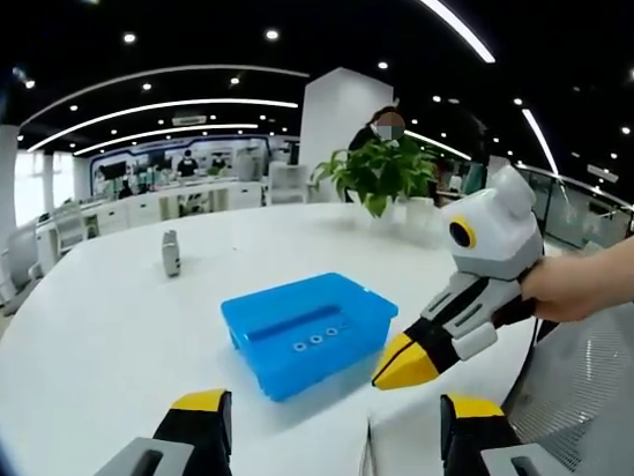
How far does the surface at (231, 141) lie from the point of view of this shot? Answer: The depth of the surface at (231, 141) is 487.7cm.
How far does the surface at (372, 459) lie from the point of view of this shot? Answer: The depth of the surface at (372, 459) is 12.5cm.
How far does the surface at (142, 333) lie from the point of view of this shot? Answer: The depth of the surface at (142, 333) is 25.4cm.
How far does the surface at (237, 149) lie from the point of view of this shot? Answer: The depth of the surface at (237, 149) is 495.4cm.
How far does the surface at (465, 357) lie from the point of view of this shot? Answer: The depth of the surface at (465, 357) is 12.8cm.
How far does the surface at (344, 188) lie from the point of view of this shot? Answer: The depth of the surface at (344, 188) is 80.1cm.
